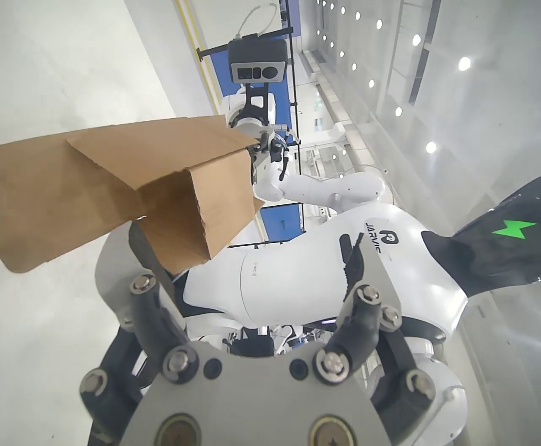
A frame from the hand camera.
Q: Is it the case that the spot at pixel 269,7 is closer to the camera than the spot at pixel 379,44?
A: yes
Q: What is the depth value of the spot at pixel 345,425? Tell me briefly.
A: It's 0.05 m away.
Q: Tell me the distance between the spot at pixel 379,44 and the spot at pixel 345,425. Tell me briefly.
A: It comes to 7.08 m.
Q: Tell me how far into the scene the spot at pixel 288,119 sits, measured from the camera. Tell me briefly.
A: Depth: 3.12 m.
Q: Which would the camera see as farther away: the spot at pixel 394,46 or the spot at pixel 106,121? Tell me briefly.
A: The spot at pixel 394,46 is the farther one.
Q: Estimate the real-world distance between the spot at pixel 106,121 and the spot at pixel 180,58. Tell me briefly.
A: approx 2.38 m
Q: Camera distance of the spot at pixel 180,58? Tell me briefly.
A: Roughly 2.07 m from the viewpoint.
